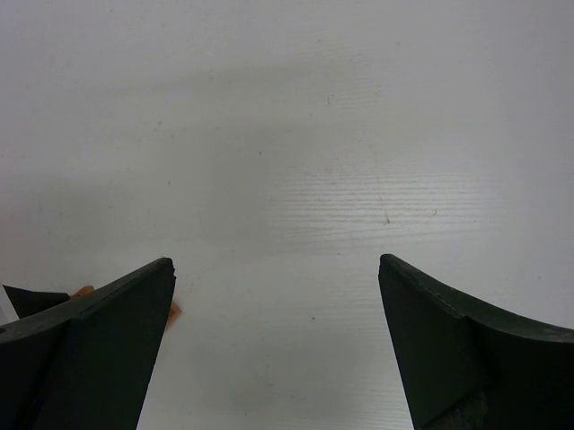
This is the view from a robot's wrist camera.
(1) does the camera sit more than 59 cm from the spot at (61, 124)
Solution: No.
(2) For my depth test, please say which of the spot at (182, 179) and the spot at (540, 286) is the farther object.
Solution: The spot at (182, 179).
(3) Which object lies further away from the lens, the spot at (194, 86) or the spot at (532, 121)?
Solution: The spot at (194, 86).
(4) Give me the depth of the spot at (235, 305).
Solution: Roughly 29.5 cm.
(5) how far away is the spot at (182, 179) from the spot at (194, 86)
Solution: Roughly 9.0 cm.
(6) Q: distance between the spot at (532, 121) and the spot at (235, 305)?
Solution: Roughly 28.6 cm.
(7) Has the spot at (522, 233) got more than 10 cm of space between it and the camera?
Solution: Yes.
